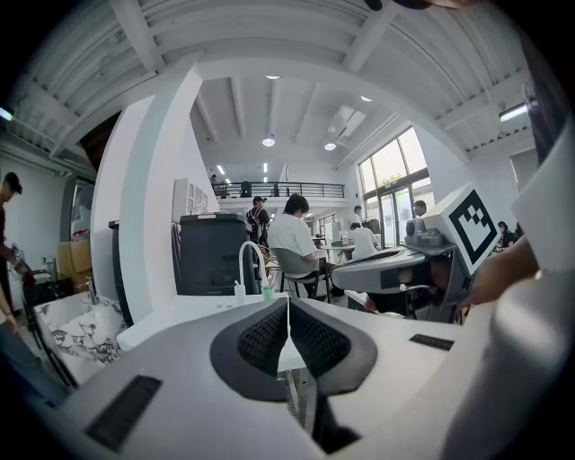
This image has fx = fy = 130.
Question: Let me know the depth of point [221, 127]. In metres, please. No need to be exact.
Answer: 4.6

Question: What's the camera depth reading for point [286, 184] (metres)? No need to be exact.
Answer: 6.7

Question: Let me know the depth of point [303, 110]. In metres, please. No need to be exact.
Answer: 4.1

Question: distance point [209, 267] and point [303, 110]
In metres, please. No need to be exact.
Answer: 6.0

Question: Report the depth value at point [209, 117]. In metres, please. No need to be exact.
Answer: 3.9

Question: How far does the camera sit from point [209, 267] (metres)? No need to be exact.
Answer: 0.9

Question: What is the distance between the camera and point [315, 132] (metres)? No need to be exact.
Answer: 5.3

